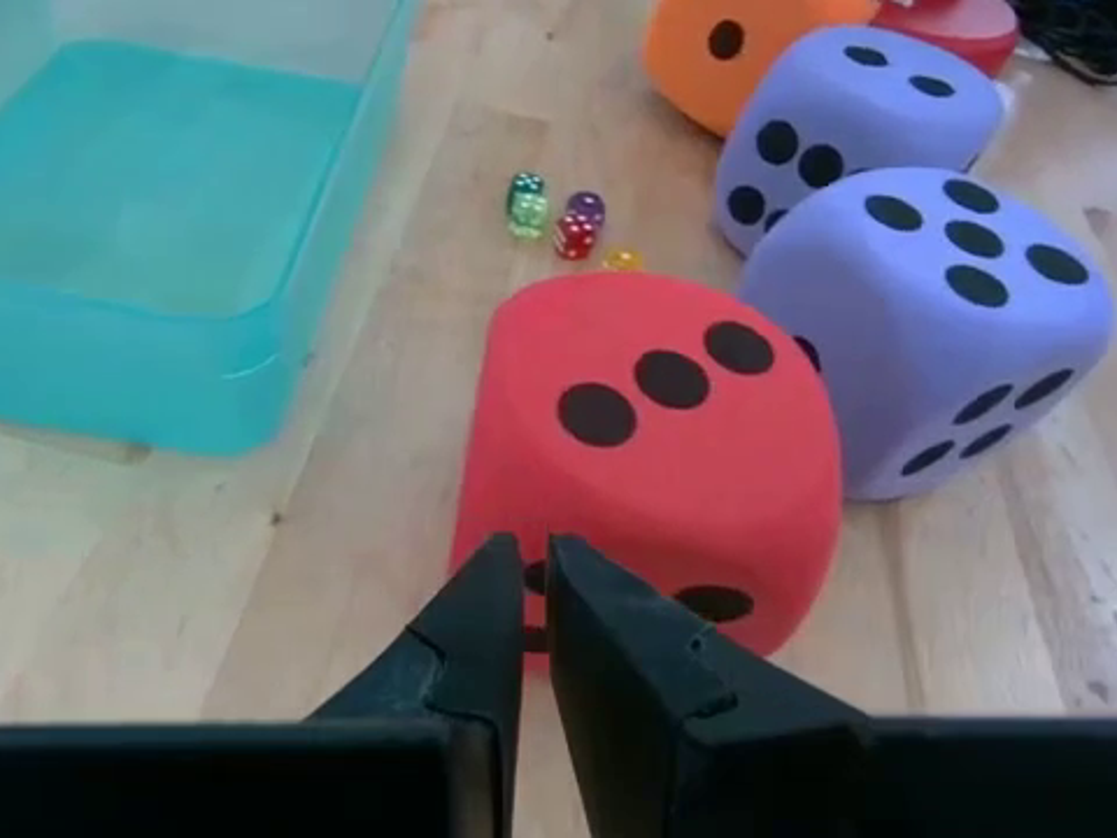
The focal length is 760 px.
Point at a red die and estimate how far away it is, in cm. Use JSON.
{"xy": [657, 455], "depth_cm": 15.6}
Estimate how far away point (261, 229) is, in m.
0.306
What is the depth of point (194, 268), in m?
0.288
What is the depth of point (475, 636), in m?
0.073
